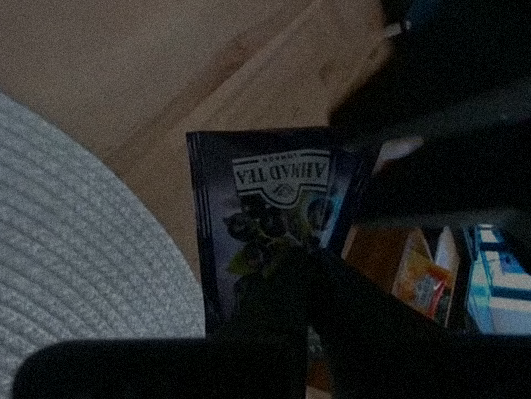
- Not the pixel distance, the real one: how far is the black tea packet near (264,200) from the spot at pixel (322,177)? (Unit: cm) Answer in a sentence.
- A string stretched from the black tea packet near (264,200) to the spot at pixel (322,177) would measure 1.9 cm.
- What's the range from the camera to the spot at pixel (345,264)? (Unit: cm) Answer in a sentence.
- From the viewpoint of this photo, the spot at pixel (345,264) is 9.1 cm away.
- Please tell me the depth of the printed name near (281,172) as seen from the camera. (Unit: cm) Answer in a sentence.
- Seen from the camera, the printed name near (281,172) lies at a depth of 10.8 cm.
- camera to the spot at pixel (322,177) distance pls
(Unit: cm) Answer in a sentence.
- The spot at pixel (322,177) appears at a camera distance of 10.6 cm.
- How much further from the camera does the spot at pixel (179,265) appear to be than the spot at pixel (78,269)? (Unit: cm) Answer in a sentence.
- Along the optical axis, the spot at pixel (179,265) is offset behind the spot at pixel (78,269) by 3.6 cm.
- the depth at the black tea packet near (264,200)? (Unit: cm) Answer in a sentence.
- The estimated depth of the black tea packet near (264,200) from the camera is 11.0 cm.
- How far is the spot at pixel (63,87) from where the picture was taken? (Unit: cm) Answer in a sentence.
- The distance between the lens and the spot at pixel (63,87) is 14.4 cm.
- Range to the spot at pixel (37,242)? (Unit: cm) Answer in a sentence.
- The depth of the spot at pixel (37,242) is 13.5 cm.
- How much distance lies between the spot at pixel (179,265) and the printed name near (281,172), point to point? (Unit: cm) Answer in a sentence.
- The estimated distance from the printed name near (281,172) to the spot at pixel (179,265) is 9.6 cm.
